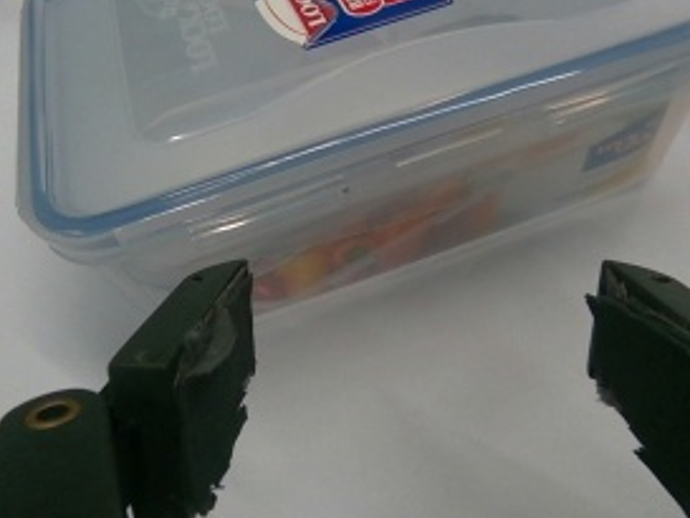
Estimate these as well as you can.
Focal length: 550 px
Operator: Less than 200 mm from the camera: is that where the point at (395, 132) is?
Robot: yes
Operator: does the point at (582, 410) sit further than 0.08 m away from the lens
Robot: yes
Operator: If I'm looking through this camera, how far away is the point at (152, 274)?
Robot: 14.1 cm
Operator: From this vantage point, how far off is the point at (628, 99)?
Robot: 15.1 cm
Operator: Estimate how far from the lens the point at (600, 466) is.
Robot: 15.2 cm
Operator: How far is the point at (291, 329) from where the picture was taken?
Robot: 18.8 cm
